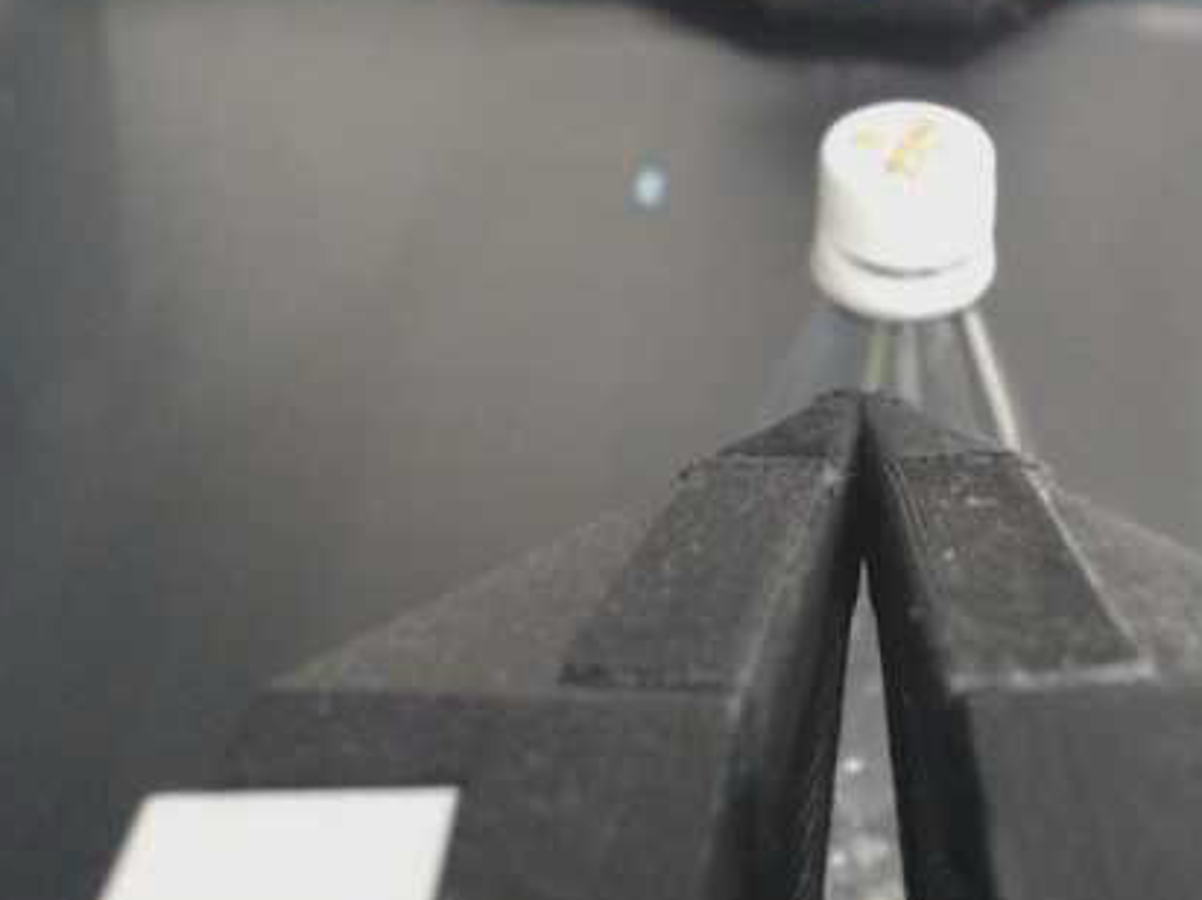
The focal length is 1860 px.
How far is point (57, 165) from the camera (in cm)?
65.9
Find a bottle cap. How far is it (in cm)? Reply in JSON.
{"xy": [908, 165], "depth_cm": 30.2}
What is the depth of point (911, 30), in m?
0.741
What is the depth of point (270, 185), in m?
0.652
